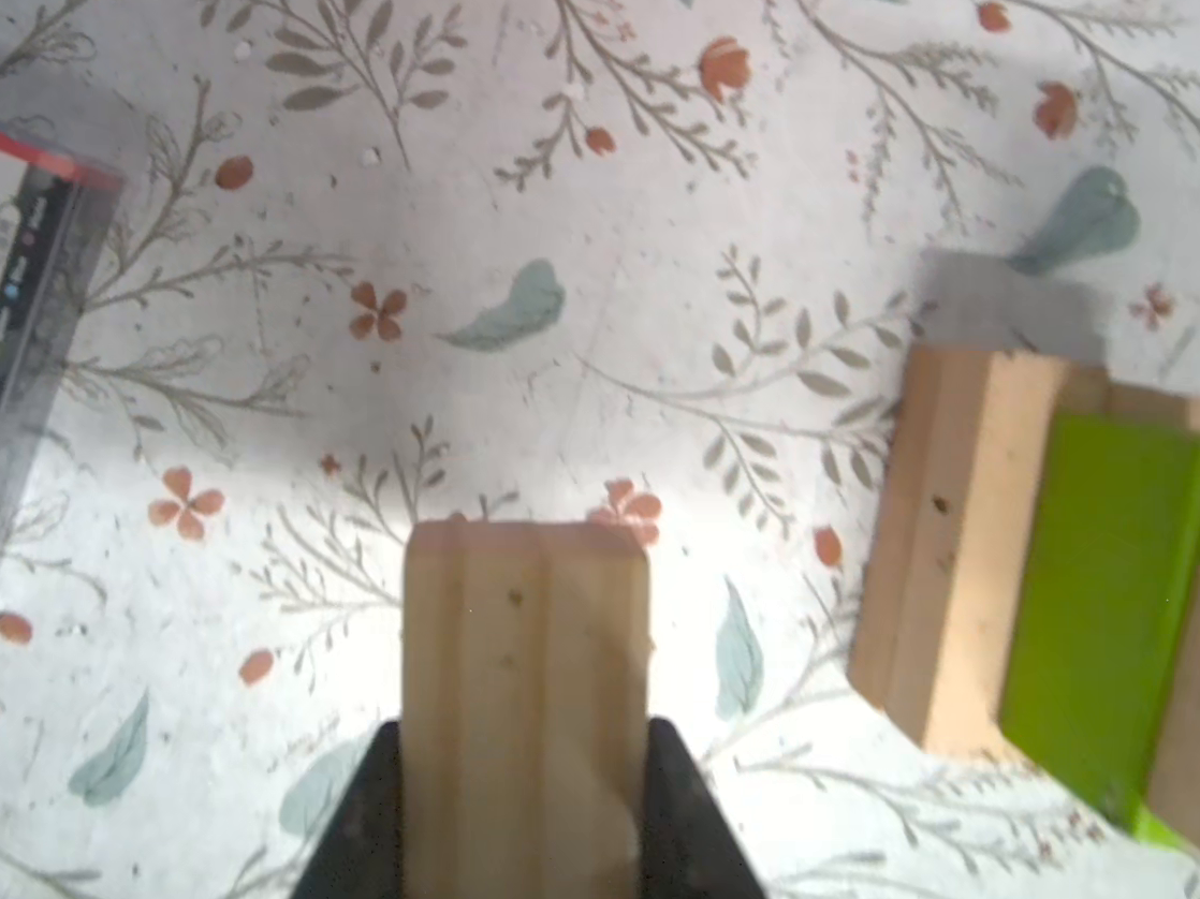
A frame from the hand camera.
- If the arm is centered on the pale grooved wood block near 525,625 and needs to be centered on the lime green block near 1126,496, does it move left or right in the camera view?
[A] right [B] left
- [A]
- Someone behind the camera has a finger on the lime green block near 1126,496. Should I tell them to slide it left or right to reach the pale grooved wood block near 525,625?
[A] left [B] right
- [A]
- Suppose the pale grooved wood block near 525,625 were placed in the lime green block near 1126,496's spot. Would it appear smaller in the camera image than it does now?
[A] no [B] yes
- [B]
